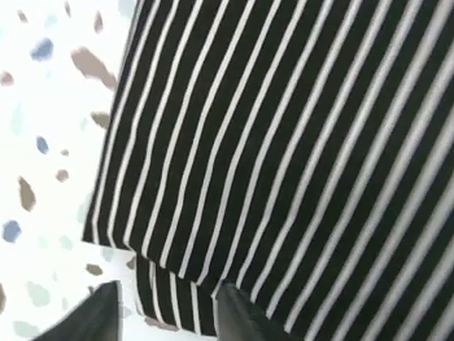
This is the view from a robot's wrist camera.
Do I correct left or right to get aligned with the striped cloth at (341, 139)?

My answer: right.

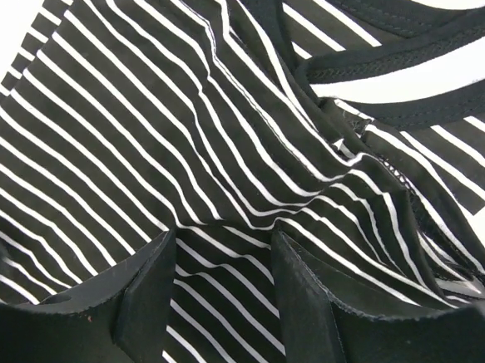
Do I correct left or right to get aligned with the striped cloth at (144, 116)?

My answer: left.

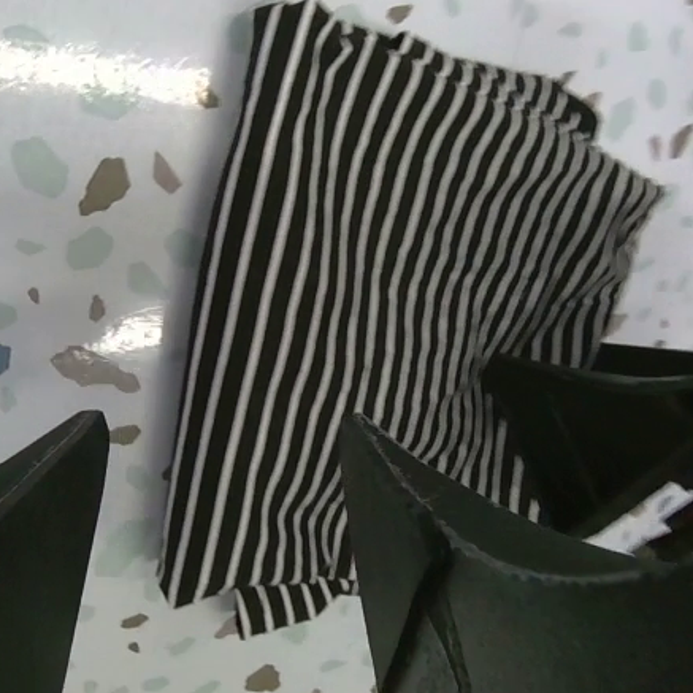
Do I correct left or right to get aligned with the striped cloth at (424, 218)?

My answer: right.

